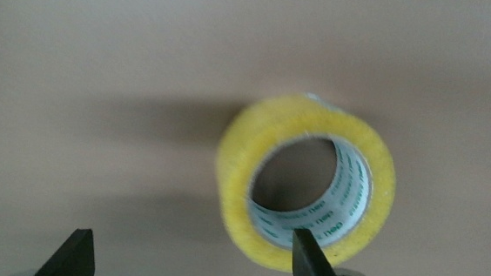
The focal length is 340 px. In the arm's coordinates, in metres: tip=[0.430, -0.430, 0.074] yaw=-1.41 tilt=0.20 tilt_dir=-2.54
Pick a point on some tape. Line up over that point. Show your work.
Tape: pixel (350, 212)
Going straight down, the gripper lands at: (191, 171)
Gap right in the image ≈ 0.099 m
Gap up in the image ≈ -0.016 m
Image right, in the arm's axes = (cos(yaw), sin(yaw)) = (cos(-1.41), sin(-1.41)) = (0.160, -0.987)
Image up, in the arm's axes = (-sin(yaw), cos(yaw)) = (0.987, 0.160)
Move = gap right · image right + gap up · image up = 0.099 · (0.160, -0.987) + (-0.016) · (0.987, 0.160) = (0.000, -0.100) m
New position = tip + move = (0.430, -0.430) + (0.000, -0.100) = (0.430, -0.530) m
Distance to move = √(0.000² + (-0.100)²) = 0.100 m
Lined up to begin with (within 0.02 m)? 0.100 ≥ 0.02, so no
